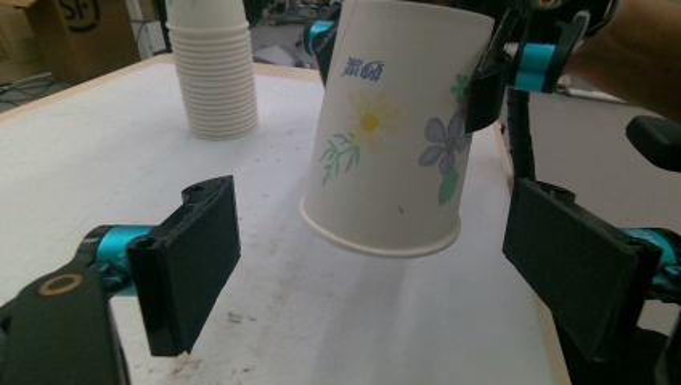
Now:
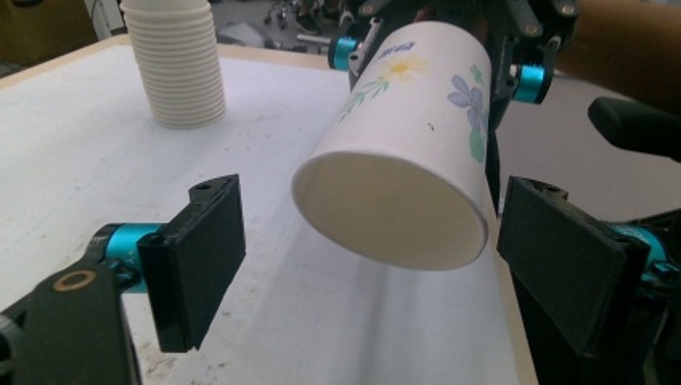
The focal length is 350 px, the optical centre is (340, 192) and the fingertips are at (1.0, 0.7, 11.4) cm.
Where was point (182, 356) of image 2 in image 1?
[208, 359]
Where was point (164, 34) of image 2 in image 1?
[204, 50]
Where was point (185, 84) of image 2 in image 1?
[221, 97]
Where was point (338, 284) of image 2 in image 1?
[364, 295]
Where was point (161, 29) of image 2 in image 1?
[202, 45]
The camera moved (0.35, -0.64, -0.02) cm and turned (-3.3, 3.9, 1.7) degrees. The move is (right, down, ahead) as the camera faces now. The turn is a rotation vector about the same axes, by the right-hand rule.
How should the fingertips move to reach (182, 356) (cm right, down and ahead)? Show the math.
Same point in image 1: (208, 359)
Lens distortion: small
Without the rotation = (208, 359) rotated by (3.3, -3.9, -1.7) degrees = (189, 343)
Disparity in y = 343 − 356 = -13 px
Pixels from centre = 343 − 192 = 151 px
Depth = (focal length × move down − pixels from centre × move ahead) ÷ disparity = (350 × (-0.64) − 151 × (-0.02)) ÷ (-13) = (-224 − (-3.02)) ÷ (-13) = -220.98 ÷ (-13) = 17.0 cm
Right of the camera ≈ -7.8 cm
Down from the camera ≈ 8.1 cm
From the fingertips = (right, down, depth) − fingertips = (-7.8, 8.1, 17.0) − (1.0, 0.7, 11.4) = (-8.8, 7.4, 5.6) cm
If I closed now, would that point be between the fingertips? no
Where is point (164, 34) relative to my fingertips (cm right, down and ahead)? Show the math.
Same point in image 1: (204, 50)
Lens distortion: small
Without the rotation = (204, 50) rotated by (3.3, -3.9, -1.7) degrees = (167, 26)
Disparity in y = 26 − 34 = -8 px, too small to triangulate
Depth by eye ≈ 28.5 cm
Right of the camera ≈ -14.5 cm
Down from the camera ≈ -13.0 cm
From the fingertips = (right, down, depth) − fingertips = (-14.5, -13.0, 28.5) − (1.0, 0.7, 11.4) = (-15.5, -13.7, 17.1) cm
If I closed now, would that point be between the fingertips? no
